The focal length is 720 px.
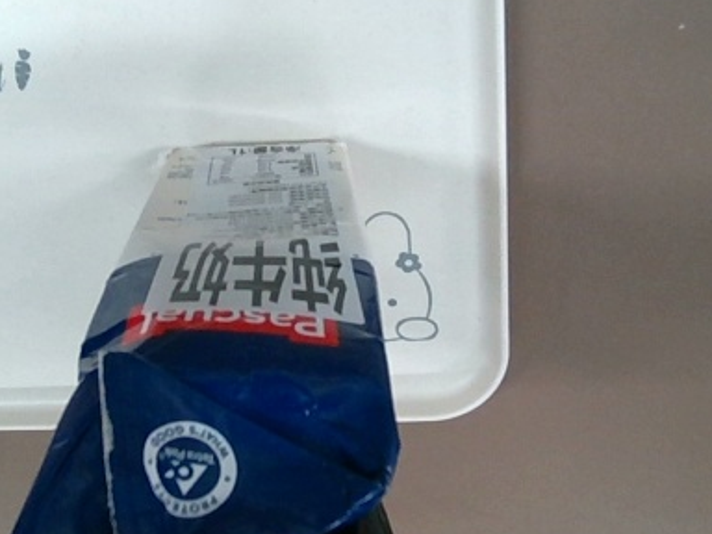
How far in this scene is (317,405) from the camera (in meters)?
0.128

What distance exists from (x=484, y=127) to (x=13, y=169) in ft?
0.654

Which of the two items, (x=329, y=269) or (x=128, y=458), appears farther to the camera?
(x=329, y=269)

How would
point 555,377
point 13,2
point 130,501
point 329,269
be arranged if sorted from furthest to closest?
point 555,377
point 13,2
point 329,269
point 130,501

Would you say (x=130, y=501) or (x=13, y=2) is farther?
(x=13, y=2)

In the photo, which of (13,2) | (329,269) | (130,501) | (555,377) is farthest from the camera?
(555,377)

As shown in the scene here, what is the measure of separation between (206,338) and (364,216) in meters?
0.170

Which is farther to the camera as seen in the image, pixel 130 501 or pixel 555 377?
pixel 555 377

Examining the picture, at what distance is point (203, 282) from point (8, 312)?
209mm

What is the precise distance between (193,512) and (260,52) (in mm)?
204

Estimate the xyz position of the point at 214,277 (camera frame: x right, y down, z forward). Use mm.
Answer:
(-34, 2, 170)

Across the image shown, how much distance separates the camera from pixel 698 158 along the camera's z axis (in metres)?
0.294

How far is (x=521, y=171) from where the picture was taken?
0.298 metres

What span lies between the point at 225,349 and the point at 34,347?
24.1 cm

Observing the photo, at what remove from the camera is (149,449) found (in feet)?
0.386

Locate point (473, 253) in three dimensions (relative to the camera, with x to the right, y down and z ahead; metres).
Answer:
(0.048, -0.006, 0.307)

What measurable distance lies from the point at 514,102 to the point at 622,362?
12.8 centimetres

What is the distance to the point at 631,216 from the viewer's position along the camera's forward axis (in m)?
0.304

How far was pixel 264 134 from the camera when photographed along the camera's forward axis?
28.9 cm

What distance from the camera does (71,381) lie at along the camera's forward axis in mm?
342

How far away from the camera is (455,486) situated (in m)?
0.365

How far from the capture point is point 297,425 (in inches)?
4.89

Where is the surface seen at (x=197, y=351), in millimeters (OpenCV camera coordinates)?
(-30, 16, 134)
